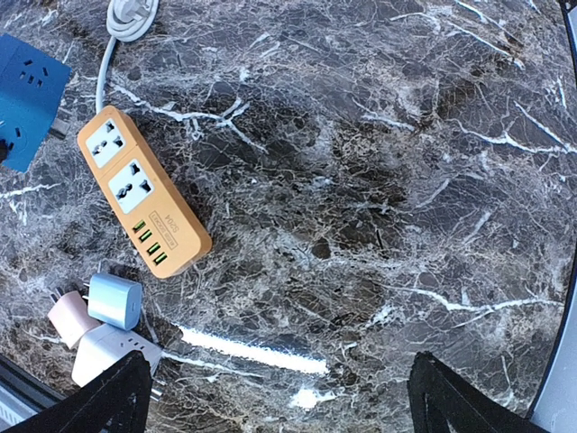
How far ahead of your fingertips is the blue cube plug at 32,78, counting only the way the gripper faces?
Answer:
Something like 9.0 cm.
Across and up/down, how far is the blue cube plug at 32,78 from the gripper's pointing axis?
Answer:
To line the gripper up with the blue cube plug at 32,78 in its own frame, it should move 14.8 cm to the left and 10.5 cm up.
